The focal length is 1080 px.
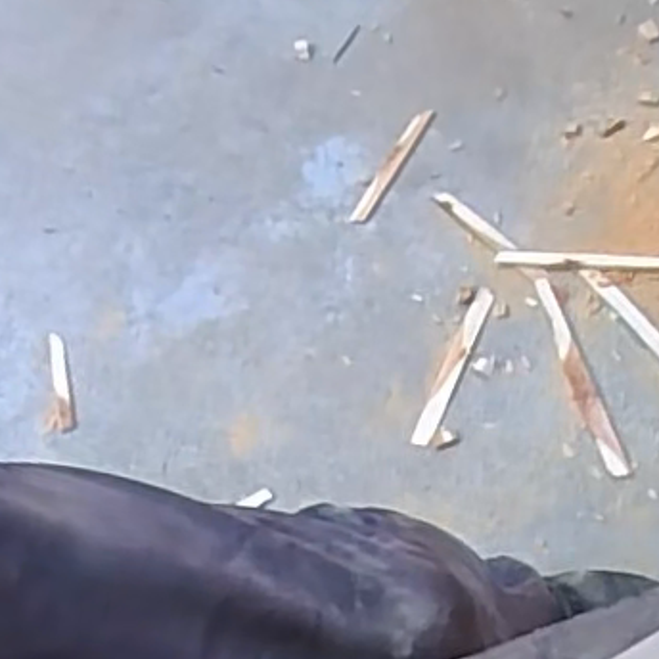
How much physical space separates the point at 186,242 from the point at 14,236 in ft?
0.744

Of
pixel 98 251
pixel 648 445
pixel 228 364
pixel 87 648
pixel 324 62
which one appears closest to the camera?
pixel 87 648

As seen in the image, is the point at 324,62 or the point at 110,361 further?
the point at 324,62

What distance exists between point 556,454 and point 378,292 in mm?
308

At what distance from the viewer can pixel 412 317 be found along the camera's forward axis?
1.261 meters

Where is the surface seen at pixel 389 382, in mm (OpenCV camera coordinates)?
(68, 59, 1208)

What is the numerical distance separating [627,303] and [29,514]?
90.0 cm

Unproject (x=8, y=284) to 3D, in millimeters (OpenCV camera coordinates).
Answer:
(-391, -54, 1385)

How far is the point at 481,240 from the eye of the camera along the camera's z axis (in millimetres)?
1318

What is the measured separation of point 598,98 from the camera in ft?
4.684

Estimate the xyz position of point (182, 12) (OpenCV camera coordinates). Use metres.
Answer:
(-0.212, -0.466, 1.646)

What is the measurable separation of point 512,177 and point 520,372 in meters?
0.296

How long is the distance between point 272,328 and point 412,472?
0.259m

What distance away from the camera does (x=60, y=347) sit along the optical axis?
1.322m

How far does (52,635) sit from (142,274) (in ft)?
3.117

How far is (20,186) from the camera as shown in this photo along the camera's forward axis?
1.485 meters

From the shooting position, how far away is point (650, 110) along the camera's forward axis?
1410mm

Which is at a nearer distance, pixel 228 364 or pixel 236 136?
pixel 228 364

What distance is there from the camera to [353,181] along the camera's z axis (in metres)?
1.404

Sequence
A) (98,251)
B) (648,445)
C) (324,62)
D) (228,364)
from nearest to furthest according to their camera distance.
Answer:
(648,445)
(228,364)
(98,251)
(324,62)

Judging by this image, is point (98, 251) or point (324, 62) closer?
point (98, 251)

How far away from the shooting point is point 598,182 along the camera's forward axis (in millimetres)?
1359

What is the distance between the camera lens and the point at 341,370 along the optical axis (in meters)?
1.225
